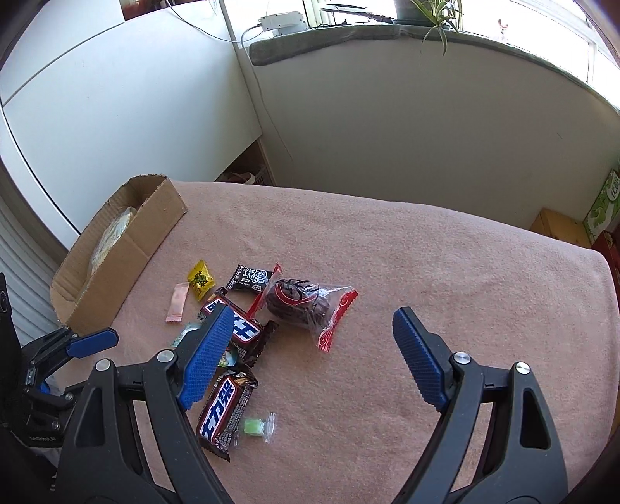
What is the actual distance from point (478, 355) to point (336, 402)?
0.370 feet

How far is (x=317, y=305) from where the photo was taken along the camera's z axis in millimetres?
166

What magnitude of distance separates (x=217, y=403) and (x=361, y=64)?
65.0cm

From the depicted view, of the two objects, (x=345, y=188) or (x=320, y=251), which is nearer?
(x=320, y=251)

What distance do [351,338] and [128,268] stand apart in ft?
0.899

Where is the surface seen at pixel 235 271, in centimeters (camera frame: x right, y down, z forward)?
(-7.6, 2.7, 23.1)

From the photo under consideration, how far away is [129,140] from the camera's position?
0.354 meters

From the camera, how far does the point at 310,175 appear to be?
0.779 m

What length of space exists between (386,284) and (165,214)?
11.47 inches

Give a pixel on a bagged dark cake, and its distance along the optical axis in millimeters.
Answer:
(298, 301), 167 millimeters

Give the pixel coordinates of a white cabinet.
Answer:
(116, 116)

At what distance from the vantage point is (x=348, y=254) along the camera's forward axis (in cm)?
21.9

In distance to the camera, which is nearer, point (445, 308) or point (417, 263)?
point (445, 308)

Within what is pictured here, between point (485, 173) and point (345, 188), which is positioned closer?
point (485, 173)

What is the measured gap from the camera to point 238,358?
0.540ft

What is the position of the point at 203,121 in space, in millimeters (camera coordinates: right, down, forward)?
(-282, -321, 519)

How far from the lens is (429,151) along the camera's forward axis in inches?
21.17

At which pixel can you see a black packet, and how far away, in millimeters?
[250,278], 213 millimeters

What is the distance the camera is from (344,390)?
14.6 centimetres

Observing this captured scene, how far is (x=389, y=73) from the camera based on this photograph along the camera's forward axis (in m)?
0.430
